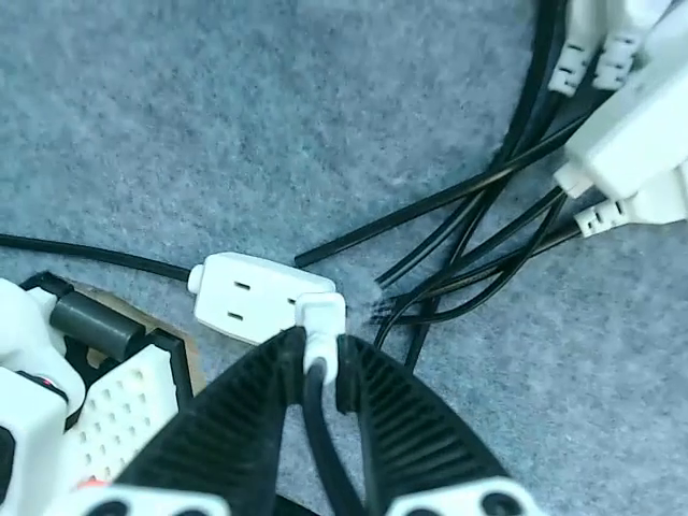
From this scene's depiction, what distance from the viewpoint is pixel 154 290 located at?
8.04 inches

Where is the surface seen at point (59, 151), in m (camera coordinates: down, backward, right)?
(-0.043, -0.194, -0.119)

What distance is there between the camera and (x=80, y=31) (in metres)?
0.18

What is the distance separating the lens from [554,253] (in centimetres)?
18.3

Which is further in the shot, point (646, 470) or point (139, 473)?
point (646, 470)

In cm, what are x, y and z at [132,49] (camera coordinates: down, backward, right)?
(-7.8, -18.2, -8.3)

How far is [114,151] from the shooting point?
0.630 ft

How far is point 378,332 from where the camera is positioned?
0.19 m

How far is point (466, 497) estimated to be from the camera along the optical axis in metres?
0.08

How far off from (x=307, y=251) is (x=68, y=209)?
3.97 inches

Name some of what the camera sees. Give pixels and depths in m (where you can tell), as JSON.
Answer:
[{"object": "small white plug", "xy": [320, 314]}, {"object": "white outlet block", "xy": [256, 298], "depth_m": 0.179}]

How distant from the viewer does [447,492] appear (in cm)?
7.8

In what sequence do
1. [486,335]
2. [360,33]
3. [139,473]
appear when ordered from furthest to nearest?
[486,335], [360,33], [139,473]

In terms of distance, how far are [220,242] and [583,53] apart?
14.7 cm

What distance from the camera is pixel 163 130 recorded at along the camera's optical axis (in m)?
0.19

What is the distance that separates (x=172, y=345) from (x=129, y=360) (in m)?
0.02

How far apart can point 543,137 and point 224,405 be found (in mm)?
138
